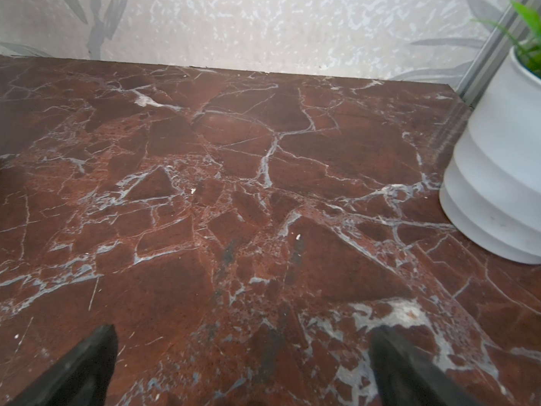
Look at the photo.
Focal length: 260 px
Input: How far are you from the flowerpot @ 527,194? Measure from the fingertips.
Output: Measured at the fingertips, my distance to the flowerpot @ 527,194 is 19.8 centimeters.
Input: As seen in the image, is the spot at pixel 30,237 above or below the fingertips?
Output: In the image, the spot at pixel 30,237 is above the fingertips.
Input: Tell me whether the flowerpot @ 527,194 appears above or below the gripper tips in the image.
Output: In the image, the flowerpot @ 527,194 is above the gripper tips.
